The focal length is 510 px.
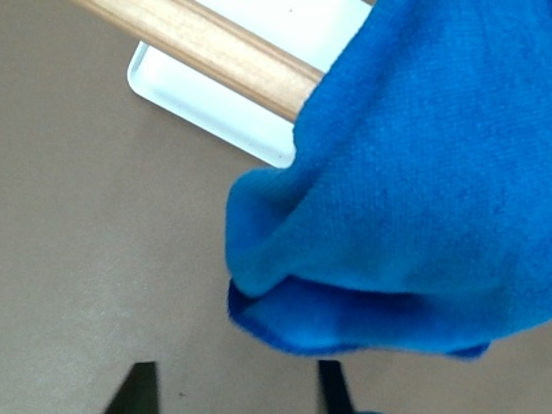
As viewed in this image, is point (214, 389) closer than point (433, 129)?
No

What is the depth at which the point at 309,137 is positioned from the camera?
11.7cm

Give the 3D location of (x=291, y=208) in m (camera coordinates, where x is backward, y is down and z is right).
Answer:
(-0.130, 0.000, 0.004)

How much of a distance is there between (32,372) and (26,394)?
0.015m

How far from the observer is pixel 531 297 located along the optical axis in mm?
122

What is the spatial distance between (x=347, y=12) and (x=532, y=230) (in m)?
0.161

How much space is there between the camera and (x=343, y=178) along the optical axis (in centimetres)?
11.3

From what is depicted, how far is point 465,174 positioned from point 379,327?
0.061 meters

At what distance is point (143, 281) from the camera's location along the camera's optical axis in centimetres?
27.7

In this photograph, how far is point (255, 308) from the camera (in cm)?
17.4

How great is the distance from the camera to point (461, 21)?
11.1cm

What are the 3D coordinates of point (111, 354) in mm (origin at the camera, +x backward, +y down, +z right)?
(-286, 82, -93)

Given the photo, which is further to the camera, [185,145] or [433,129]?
[185,145]

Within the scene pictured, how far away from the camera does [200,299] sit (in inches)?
10.92

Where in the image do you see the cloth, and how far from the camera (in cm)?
[464, 162], 11.0 cm

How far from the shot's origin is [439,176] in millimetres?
110

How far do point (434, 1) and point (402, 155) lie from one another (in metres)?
0.037

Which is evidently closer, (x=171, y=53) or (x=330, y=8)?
(x=171, y=53)
